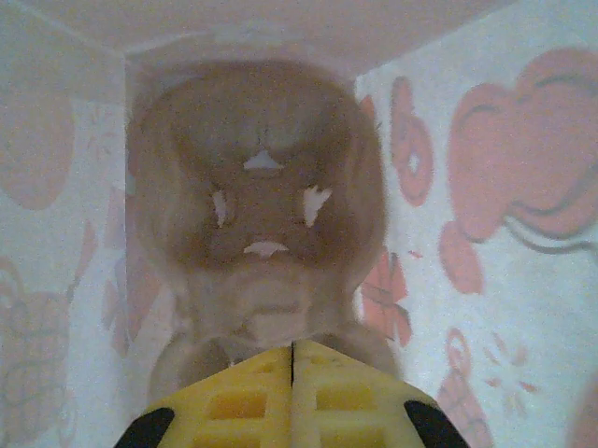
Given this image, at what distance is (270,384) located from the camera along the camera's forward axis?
2.76 inches

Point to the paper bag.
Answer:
[486, 233]

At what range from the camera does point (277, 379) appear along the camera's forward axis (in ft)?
0.235

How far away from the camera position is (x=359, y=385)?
0.071 meters

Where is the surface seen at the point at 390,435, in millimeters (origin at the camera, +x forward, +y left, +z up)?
(57, -15, -33)

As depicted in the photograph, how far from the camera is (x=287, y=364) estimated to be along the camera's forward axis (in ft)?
0.253

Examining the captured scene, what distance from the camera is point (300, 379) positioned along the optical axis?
0.071m

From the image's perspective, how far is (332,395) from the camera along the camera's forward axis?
70mm

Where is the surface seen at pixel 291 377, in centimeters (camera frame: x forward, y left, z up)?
(7.2, 0.0, -3.0)

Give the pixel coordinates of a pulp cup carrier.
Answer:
(266, 215)

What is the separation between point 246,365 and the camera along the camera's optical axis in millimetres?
78

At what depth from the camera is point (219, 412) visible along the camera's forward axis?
65 mm
